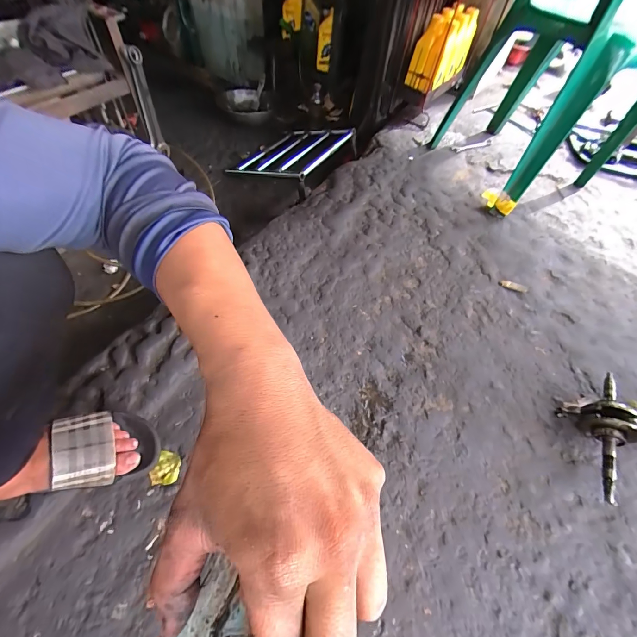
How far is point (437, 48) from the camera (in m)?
1.227
